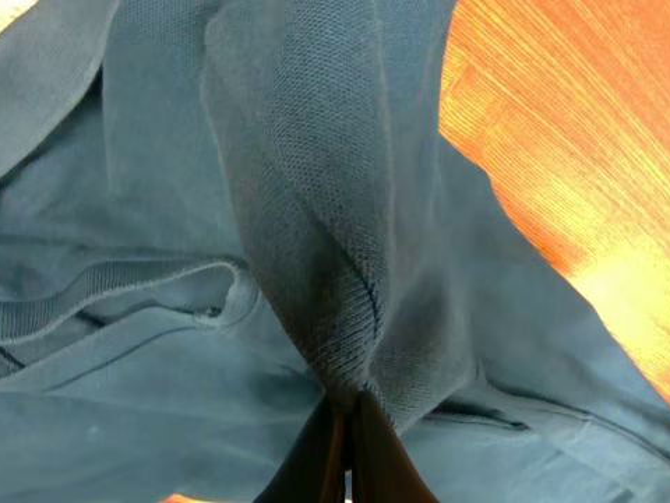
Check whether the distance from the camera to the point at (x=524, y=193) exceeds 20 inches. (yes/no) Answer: No
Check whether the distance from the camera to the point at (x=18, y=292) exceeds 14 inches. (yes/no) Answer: No
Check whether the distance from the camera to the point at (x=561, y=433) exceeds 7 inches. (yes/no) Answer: Yes
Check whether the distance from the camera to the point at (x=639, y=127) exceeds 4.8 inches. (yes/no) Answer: Yes
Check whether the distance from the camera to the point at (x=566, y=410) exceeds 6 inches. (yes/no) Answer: Yes
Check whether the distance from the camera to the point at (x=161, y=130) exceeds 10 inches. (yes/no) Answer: No
